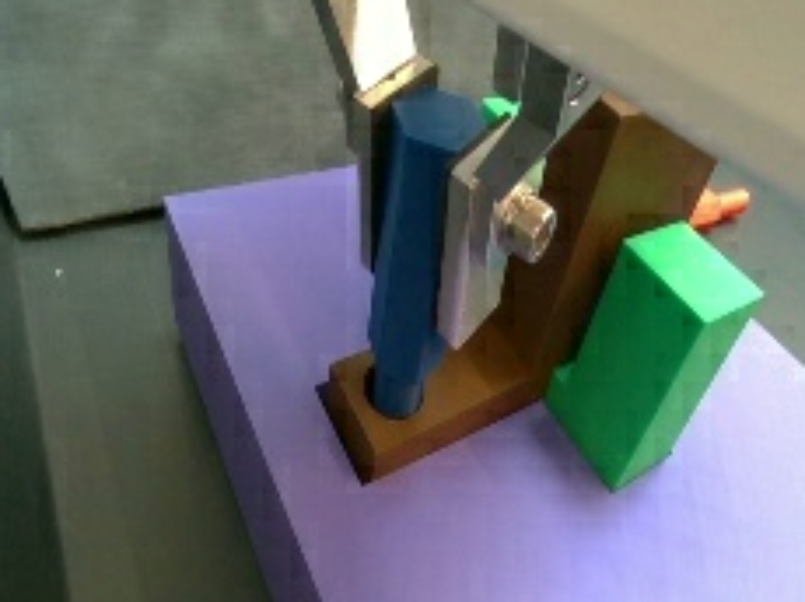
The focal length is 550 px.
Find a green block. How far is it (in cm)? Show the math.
Pixel: (670, 309)
Endpoints: (593, 323), (704, 389)
Apparent size = sqrt((704 - 593)^2 + (389 - 323)^2) = 129 px
Actual size ≈ 3.8 cm
Distance from the camera = focal length * actual size / apparent size = 550 * 3.8 / 129 = 16.2 cm
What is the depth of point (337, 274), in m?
0.219
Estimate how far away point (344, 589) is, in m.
0.144
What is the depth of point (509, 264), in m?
0.185
